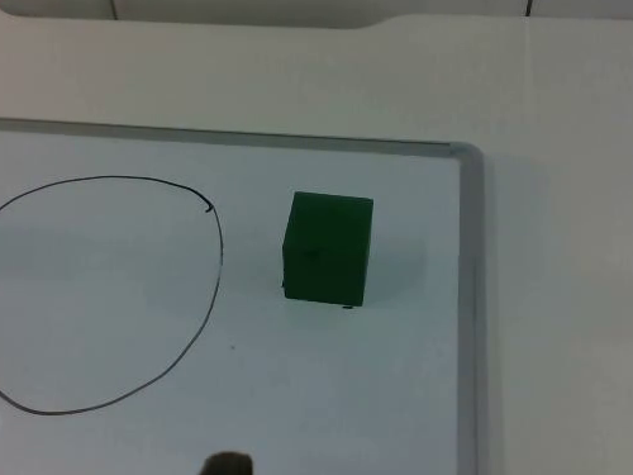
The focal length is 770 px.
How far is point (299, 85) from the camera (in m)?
0.65
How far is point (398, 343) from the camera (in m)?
0.46
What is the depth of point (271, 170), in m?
0.57
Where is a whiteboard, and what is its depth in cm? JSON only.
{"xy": [86, 285], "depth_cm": 50.3}
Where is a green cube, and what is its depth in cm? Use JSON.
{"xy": [325, 250], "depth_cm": 44.5}
